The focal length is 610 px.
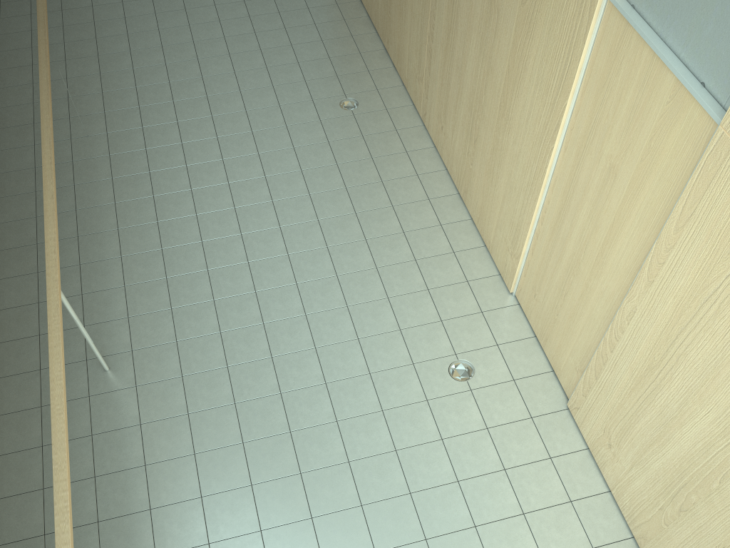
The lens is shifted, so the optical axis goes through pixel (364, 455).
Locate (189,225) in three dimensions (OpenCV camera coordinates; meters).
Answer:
(-1.45, -1.90, 5.01)

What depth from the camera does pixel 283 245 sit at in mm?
4900

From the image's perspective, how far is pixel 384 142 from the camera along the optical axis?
5520 mm

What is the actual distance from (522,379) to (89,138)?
4501mm

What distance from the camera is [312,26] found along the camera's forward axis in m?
6.41

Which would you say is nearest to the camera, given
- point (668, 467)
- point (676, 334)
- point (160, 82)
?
point (676, 334)

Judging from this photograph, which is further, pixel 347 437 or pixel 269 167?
pixel 269 167

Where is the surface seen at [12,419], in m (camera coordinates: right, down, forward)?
(-2.40, -0.24, 4.12)

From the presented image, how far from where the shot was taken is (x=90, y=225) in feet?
16.4

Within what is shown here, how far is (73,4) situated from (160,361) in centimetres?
509

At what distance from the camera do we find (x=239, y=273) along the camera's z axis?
4.76m

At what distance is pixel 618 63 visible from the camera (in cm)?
291

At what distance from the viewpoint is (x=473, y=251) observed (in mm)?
4877

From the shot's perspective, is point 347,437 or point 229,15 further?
point 229,15

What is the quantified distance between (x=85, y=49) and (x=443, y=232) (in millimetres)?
4373

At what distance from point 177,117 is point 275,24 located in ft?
5.86

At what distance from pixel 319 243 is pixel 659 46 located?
2814 millimetres

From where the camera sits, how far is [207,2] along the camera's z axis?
21.8 feet

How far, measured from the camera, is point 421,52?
17.3 ft

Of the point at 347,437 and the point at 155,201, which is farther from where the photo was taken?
the point at 155,201

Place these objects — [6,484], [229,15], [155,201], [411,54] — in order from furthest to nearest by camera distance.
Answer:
[229,15], [411,54], [155,201], [6,484]

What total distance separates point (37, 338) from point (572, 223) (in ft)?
12.4

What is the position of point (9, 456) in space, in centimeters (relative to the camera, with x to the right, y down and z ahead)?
(-234, 1, 399)
